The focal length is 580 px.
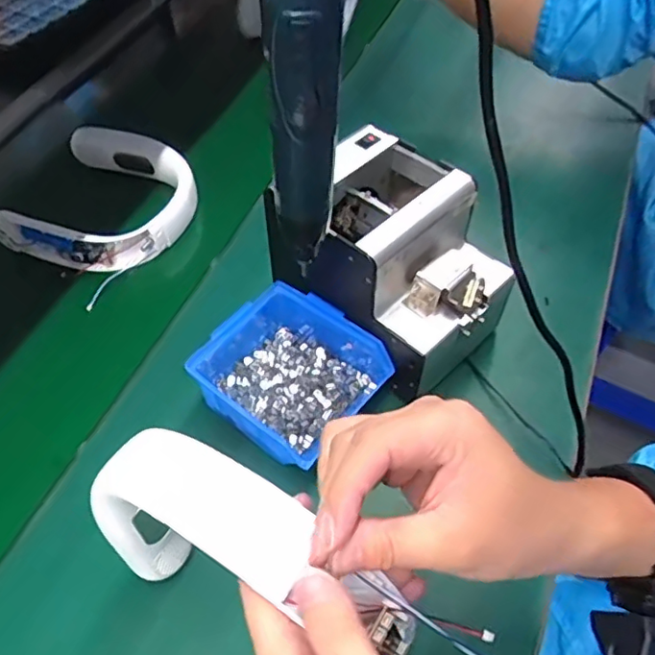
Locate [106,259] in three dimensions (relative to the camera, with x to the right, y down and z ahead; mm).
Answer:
(-250, -76, 644)

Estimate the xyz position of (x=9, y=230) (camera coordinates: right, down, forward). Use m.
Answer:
(-0.364, -0.111, 0.646)

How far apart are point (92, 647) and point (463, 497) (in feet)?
1.080

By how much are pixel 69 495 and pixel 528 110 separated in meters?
0.696

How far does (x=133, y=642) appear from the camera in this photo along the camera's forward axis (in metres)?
0.418

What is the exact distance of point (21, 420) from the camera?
30.40 inches

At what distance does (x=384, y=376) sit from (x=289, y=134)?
268 mm

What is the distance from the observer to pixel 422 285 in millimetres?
487

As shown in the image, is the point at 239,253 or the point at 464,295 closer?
the point at 464,295

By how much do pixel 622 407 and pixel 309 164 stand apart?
1.178m

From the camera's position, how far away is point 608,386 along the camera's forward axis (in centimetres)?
125.3

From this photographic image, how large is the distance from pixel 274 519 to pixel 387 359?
259 millimetres

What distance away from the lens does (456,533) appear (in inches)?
9.51

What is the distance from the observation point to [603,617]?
30.6 cm

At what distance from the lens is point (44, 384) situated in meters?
0.775

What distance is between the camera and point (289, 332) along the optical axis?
0.557m

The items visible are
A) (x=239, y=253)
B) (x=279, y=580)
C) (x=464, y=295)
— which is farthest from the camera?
(x=239, y=253)

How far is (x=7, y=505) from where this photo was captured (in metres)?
0.767

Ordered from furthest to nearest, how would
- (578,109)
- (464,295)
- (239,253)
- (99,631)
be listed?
(578,109)
(239,253)
(464,295)
(99,631)

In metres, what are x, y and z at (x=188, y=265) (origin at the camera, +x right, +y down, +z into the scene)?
(-0.174, -0.076, 0.718)

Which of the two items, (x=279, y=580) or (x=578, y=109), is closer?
(x=279, y=580)

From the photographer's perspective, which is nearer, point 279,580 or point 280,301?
point 279,580

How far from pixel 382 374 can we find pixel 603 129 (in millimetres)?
498
